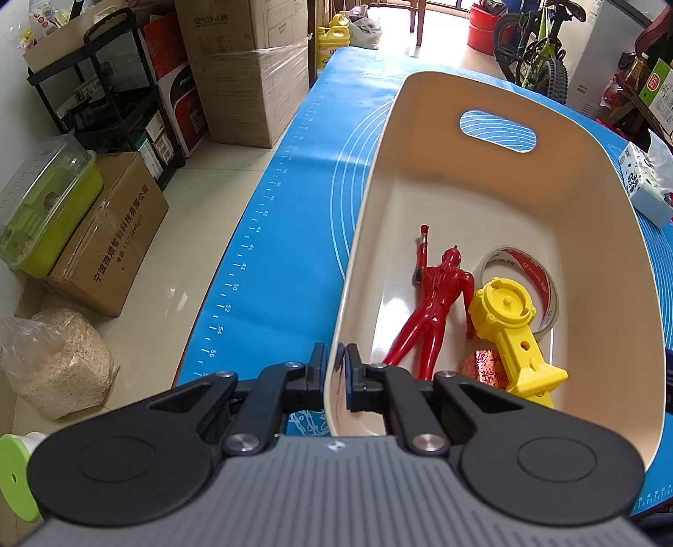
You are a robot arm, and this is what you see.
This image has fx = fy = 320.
(1) Hey, which is nearer the camera, the point at (460, 404) or the point at (440, 233)? Reply in plain English.
Solution: The point at (460, 404) sits closer.
(2) Hey, which is nearer the camera, the point at (422, 305) or the bin at (485, 185)? Reply in plain English.
Solution: The point at (422, 305) sits closer.
(3) Hey, which is nearer the camera, the point at (221, 395) or the point at (426, 99)? Reply in plain English.
Solution: The point at (221, 395) sits closer.
(4) Hey, which is nearer the camera, the point at (195, 357) or the point at (295, 205)? Reply in plain English.
Solution: The point at (195, 357) sits closer.
